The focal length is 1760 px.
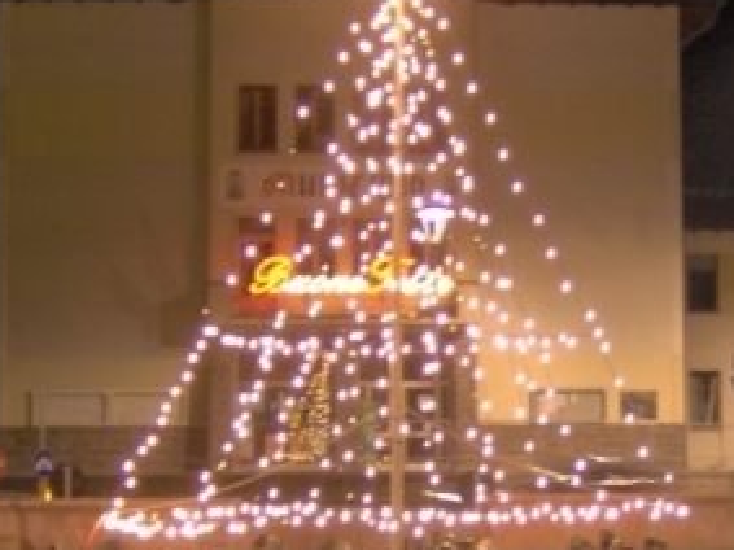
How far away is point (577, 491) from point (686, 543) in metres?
2.79

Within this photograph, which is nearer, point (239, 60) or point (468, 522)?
point (468, 522)

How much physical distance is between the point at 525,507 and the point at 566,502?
2.00ft

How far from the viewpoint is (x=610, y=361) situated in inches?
1695

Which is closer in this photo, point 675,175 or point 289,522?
point 289,522

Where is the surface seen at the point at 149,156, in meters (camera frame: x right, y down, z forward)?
(-5.43, -2.93, 44.45)

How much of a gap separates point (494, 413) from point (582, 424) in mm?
2493

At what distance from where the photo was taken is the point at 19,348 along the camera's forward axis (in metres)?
43.9

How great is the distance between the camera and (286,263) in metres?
42.2

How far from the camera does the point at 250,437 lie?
42.5 m

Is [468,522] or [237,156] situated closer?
[468,522]

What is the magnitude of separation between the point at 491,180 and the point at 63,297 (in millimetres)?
11001

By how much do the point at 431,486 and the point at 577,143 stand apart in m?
21.6

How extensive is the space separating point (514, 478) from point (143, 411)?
39.6ft

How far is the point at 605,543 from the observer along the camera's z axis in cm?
2040

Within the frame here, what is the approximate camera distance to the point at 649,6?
44.2 meters

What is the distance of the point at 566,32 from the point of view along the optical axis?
4447 cm

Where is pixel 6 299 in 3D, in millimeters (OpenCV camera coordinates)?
(-8907, 626, 43997)

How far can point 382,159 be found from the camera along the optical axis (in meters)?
22.3

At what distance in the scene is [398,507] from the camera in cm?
1792

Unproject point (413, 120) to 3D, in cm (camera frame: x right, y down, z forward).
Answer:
(58, -190, 2184)
